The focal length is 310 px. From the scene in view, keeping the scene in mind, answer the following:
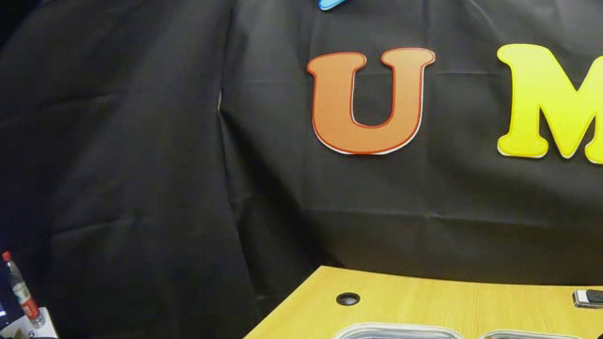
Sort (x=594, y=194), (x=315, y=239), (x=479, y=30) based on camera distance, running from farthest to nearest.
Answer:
(x=315, y=239) > (x=479, y=30) > (x=594, y=194)

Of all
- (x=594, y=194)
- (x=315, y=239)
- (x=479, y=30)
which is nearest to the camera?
(x=594, y=194)

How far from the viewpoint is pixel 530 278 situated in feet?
1.584

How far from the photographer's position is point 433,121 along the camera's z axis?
1.895 feet

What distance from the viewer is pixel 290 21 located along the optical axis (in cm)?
74.9

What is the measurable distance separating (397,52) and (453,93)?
0.563 ft

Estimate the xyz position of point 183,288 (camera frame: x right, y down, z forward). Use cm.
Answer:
(-34.8, 33.1, 71.6)

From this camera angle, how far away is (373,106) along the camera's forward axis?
64.9cm

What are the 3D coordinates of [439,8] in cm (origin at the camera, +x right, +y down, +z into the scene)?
(26.3, -44.2, 55.3)

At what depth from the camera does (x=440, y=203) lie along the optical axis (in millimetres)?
577

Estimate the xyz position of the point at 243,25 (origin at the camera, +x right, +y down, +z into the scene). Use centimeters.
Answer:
(-21.0, -47.4, 78.0)

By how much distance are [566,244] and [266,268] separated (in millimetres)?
792

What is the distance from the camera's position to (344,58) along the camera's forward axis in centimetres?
68.2

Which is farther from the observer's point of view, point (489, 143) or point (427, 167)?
point (427, 167)

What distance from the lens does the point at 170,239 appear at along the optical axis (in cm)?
70.8

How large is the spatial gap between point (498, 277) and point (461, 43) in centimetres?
61.7

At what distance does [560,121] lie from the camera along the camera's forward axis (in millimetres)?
421

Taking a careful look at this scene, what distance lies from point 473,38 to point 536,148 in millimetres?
309

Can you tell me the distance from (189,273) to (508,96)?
0.895 m

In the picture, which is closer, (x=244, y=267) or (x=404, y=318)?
(x=404, y=318)

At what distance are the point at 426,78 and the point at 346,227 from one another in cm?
43.5

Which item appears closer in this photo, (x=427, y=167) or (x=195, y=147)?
(x=427, y=167)

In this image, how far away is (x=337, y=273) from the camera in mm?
687
